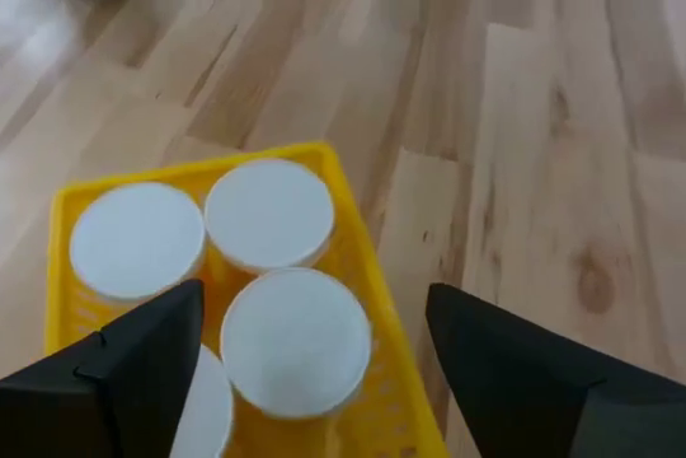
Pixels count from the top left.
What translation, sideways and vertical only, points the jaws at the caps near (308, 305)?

0.1 inches to the left; 0.3 inches down

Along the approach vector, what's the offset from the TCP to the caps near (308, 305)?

about 0.5 inches

